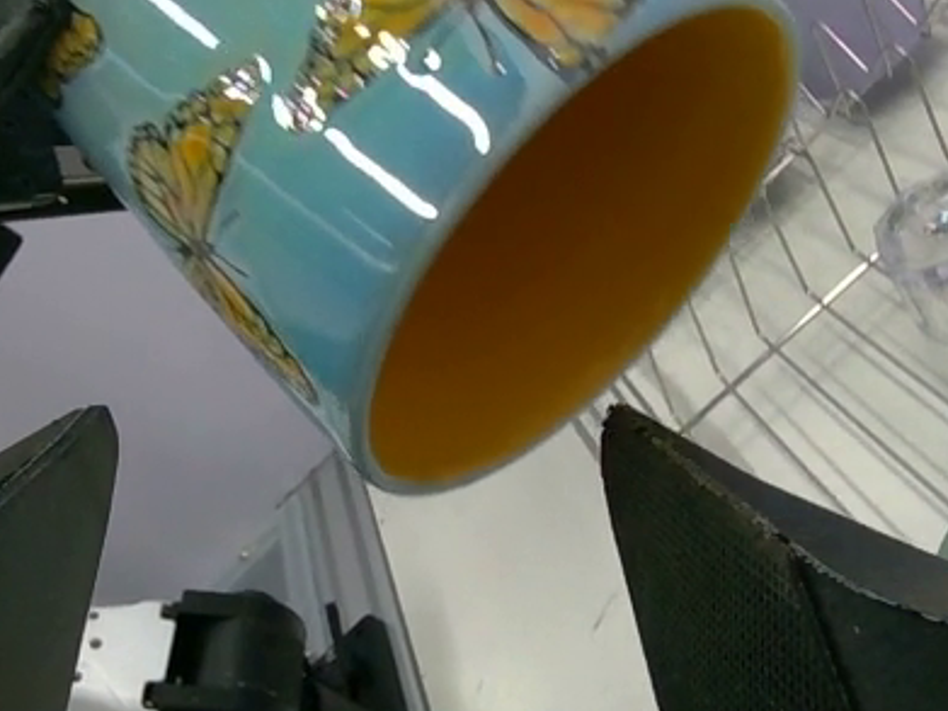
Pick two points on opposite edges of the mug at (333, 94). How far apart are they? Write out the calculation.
Physical span ≈ 11.2 cm
Opposite edges: (52, 94), (791, 94)
Span in pixels = 791 - 52 = 739 px
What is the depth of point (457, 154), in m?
0.101
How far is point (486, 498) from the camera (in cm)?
60.5
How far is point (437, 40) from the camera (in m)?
0.105
